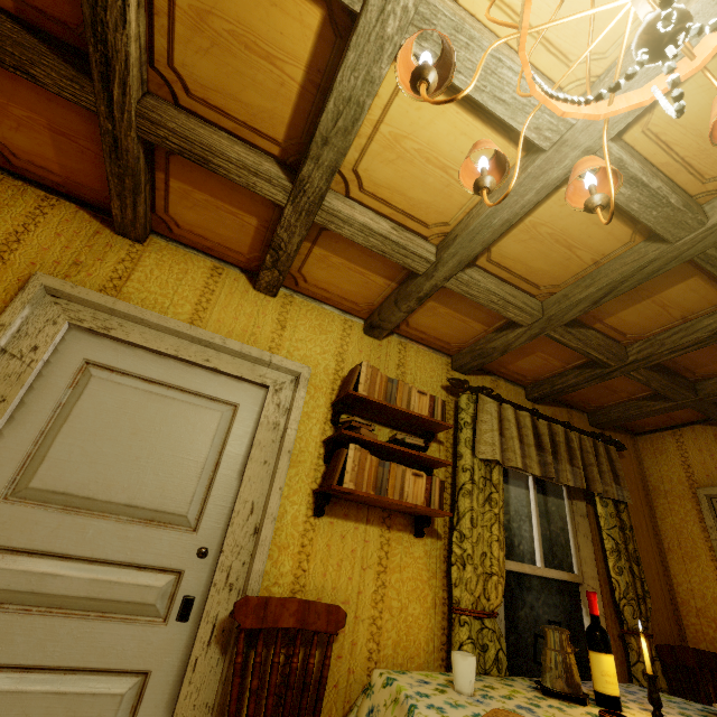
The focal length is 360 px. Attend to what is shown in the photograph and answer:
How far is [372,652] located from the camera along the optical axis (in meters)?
1.89

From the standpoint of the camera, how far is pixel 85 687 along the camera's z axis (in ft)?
4.70

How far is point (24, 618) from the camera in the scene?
4.68 feet

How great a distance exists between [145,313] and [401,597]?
218 centimetres

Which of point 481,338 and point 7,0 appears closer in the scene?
point 7,0

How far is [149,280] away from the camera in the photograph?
2139mm

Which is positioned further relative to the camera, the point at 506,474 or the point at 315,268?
the point at 506,474

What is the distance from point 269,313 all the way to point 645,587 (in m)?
3.50

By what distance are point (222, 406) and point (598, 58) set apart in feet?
7.46

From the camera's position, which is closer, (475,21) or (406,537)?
(475,21)

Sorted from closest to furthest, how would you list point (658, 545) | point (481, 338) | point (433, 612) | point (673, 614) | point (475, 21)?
1. point (475, 21)
2. point (433, 612)
3. point (481, 338)
4. point (673, 614)
5. point (658, 545)

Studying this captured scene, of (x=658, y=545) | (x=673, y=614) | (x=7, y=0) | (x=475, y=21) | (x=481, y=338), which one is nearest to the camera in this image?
(x=475, y=21)

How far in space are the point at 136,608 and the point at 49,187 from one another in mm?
2308

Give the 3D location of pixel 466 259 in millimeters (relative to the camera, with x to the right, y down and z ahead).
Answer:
(588, -539, 1948)

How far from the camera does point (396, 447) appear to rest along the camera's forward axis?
83.4 inches

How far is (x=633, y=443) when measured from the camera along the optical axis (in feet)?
12.4

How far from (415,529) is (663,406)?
96.1 inches

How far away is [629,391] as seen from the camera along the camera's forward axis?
3.13m

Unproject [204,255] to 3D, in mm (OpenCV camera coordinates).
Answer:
(-1018, -677, 2369)

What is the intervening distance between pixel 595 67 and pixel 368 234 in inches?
42.6

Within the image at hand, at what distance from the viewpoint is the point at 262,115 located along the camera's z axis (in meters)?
1.57

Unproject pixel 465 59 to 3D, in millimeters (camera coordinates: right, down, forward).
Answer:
(363, -1012, 1215)

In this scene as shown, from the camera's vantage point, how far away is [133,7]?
124cm
